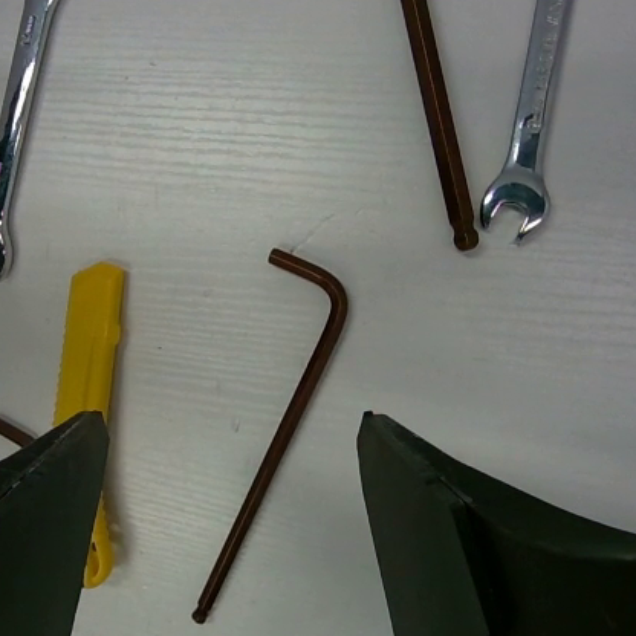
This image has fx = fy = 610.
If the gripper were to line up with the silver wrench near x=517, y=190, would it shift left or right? right
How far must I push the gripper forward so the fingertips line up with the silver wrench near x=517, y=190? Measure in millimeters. 80 mm
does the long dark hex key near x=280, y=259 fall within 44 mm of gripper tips nope
